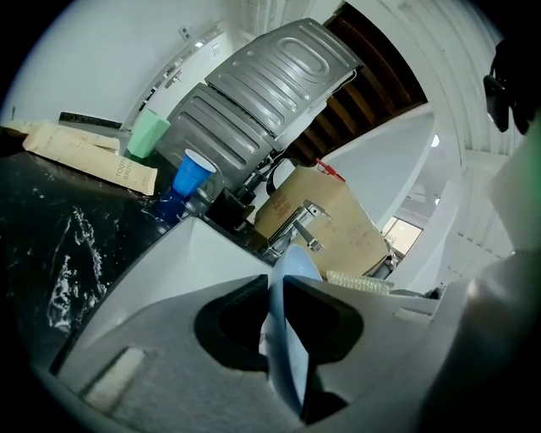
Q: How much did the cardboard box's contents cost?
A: I can't tell from a photo.
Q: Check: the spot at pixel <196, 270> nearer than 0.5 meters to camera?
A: Yes
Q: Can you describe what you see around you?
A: I see a tilted, wide-angle view of a cluttered indoor space, with my gripper's dark-tipped fingers holding something pale in the foreground. On the left is a dark, marbled surface with a tan packet, a pale green item and a blue cup. Beyond them are a cardboard box, ribbed grey metal panels and white walls.
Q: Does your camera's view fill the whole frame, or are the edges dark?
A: The corners are dark, as the wide-angle view fades to black around the edges.
